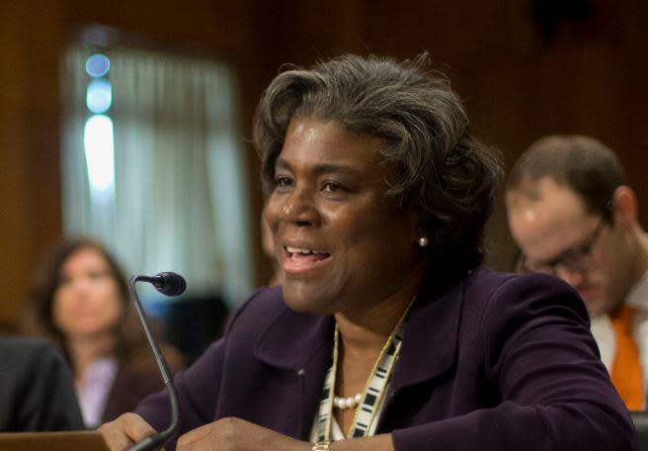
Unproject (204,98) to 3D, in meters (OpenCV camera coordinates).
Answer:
(-0.98, -1.04, 17.70)

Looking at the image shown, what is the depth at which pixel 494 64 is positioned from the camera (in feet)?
47.6

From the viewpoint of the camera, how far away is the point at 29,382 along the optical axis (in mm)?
5383

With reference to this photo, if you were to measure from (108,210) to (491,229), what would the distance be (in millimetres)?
11924

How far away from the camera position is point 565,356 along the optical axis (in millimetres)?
3465

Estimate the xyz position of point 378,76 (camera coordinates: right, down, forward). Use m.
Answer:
(0.11, -0.29, 4.23)

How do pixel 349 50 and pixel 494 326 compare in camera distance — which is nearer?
pixel 494 326

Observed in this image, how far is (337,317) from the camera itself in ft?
14.5

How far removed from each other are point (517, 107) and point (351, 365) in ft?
32.4

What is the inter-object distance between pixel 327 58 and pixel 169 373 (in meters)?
1.44

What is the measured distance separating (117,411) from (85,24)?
8820 millimetres

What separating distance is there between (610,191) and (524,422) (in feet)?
9.11

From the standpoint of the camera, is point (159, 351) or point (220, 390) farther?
point (220, 390)

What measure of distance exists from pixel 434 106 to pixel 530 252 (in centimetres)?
191

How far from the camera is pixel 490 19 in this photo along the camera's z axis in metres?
14.5

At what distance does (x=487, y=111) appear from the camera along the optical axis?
1445cm

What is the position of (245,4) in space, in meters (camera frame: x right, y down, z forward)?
(-0.65, -1.83, 17.87)

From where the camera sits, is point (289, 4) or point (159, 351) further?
point (289, 4)

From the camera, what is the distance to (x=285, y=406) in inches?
168

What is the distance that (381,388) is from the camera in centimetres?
418

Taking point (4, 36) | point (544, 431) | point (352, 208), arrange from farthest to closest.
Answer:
point (4, 36) > point (352, 208) > point (544, 431)

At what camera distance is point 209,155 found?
1786cm

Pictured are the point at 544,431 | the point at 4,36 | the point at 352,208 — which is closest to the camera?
the point at 544,431
